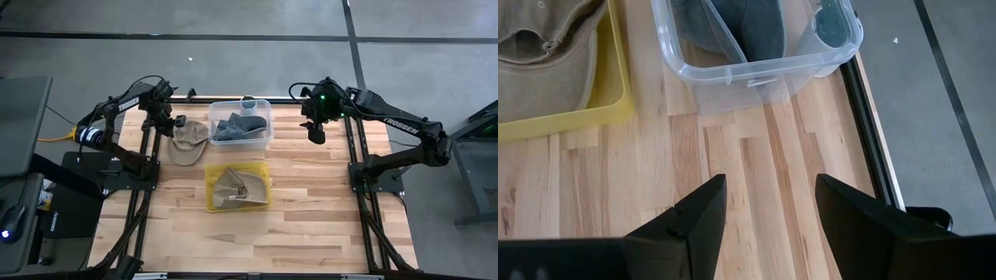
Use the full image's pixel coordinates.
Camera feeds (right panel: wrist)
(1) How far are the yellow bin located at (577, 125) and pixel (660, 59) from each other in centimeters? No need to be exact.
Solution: 14
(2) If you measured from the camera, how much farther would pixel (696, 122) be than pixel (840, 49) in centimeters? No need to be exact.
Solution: 10
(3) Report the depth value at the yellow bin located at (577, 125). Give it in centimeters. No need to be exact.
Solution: 30
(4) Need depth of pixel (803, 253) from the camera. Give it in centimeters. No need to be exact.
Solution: 33
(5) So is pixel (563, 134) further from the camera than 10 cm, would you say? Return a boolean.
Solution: true
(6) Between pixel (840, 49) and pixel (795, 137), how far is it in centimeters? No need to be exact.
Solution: 15
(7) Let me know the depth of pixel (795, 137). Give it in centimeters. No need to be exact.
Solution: 37
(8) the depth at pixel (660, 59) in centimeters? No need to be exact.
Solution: 36
